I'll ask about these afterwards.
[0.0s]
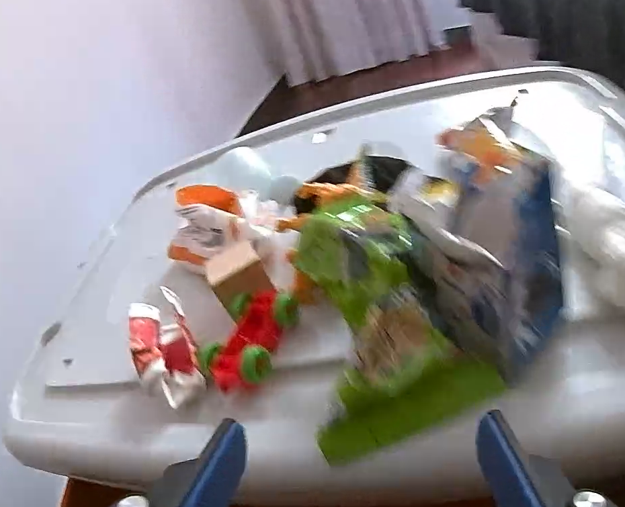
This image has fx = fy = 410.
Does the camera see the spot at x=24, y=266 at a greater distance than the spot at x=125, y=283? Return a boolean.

true

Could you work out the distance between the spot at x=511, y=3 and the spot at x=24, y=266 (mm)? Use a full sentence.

The distance from the spot at x=511, y=3 to the spot at x=24, y=266 is 1057mm.

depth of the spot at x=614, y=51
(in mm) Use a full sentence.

In this image, the depth of the spot at x=614, y=51 is roughly 328mm.

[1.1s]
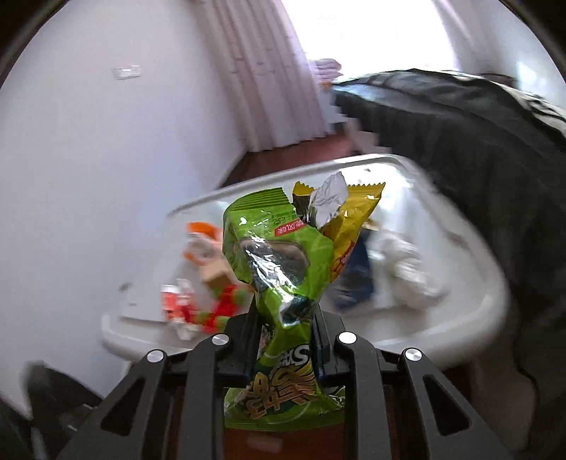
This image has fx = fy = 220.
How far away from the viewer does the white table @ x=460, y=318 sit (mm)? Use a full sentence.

The depth at the white table @ x=460, y=318 is 150mm.

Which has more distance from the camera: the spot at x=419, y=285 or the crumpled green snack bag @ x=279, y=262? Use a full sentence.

Of the crumpled green snack bag @ x=279, y=262 and the spot at x=419, y=285, the more remote from the camera is the spot at x=419, y=285.

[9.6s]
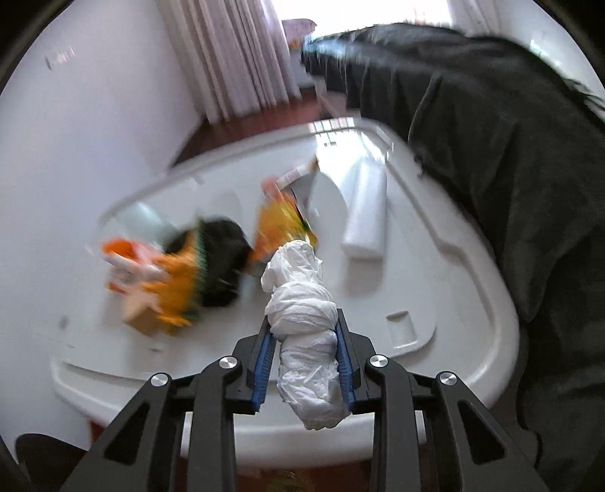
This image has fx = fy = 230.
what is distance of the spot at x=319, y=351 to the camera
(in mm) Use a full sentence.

In camera coordinates, the spot at x=319, y=351 has a depth of 93mm.

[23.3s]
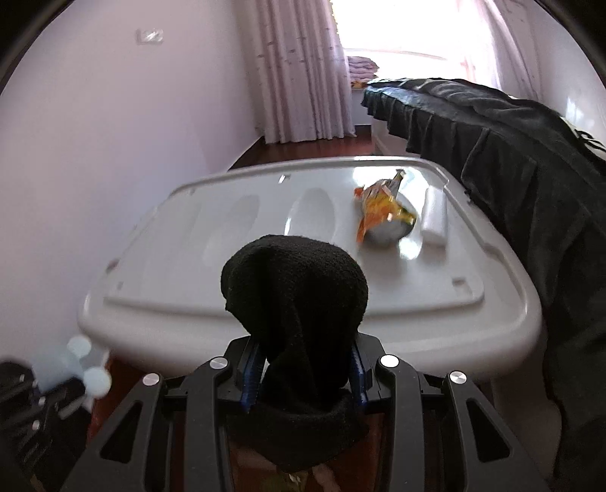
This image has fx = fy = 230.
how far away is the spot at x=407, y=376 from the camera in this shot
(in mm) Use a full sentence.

The depth of the spot at x=407, y=376 is 66mm.

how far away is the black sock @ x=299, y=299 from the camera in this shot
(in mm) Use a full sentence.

The picture puts the black sock @ x=299, y=299 at a depth of 86mm.

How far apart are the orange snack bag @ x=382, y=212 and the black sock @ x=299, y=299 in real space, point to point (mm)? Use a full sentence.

The estimated distance from the black sock @ x=299, y=299 to the orange snack bag @ x=382, y=212 is 192mm.

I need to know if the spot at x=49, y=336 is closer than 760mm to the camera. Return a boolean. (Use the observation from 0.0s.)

true

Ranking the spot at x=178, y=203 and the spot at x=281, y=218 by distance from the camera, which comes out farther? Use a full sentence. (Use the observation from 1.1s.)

Ranking the spot at x=178, y=203 and the spot at x=281, y=218 by depth, the farther comes out as the spot at x=178, y=203.

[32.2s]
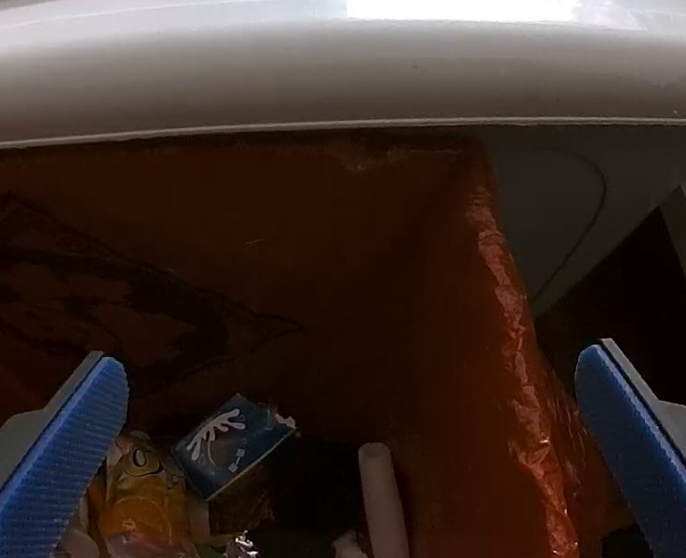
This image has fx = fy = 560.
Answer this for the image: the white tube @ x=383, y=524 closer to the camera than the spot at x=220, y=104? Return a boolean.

false

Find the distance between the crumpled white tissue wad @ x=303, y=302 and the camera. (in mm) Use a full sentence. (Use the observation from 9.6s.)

The estimated depth of the crumpled white tissue wad @ x=303, y=302 from the camera is 99mm.

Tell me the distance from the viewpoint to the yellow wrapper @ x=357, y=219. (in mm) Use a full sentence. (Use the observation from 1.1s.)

Seen from the camera, the yellow wrapper @ x=357, y=219 lies at a depth of 95mm.

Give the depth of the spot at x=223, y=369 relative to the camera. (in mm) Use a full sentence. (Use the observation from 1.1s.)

The camera sees the spot at x=223, y=369 at a depth of 62mm.

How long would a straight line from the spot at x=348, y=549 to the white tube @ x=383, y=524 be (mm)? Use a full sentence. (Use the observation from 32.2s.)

From the spot at x=348, y=549 to the white tube @ x=383, y=524 it is 43mm.

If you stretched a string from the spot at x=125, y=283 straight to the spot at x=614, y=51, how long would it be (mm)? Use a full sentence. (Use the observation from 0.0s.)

The distance from the spot at x=125, y=283 to the spot at x=614, y=51 is 579mm.

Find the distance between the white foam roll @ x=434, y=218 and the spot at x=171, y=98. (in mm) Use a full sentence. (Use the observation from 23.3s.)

The estimated distance from the spot at x=171, y=98 to the white foam roll @ x=434, y=218 is 1167mm.

